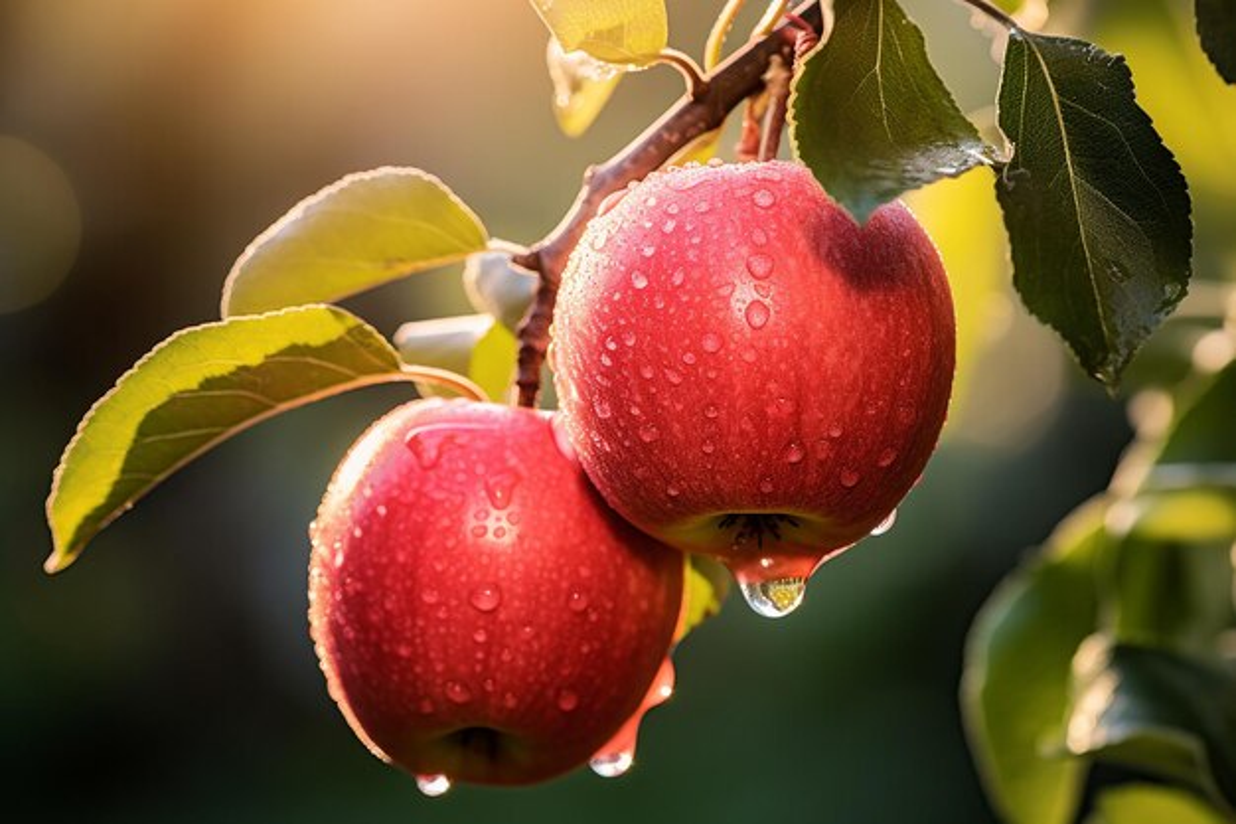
- the apple at (753, 368) aperture needed: 0.069 m.
- proximity winner the leaf stem at (445, 380) vs the apple at (753, 368): The apple.
- d(the apple at (753, 368), the green leaf at (204, 406)): 0.115 m.
- sensor-to-green leaf at (204, 406) distance: 0.481 m.
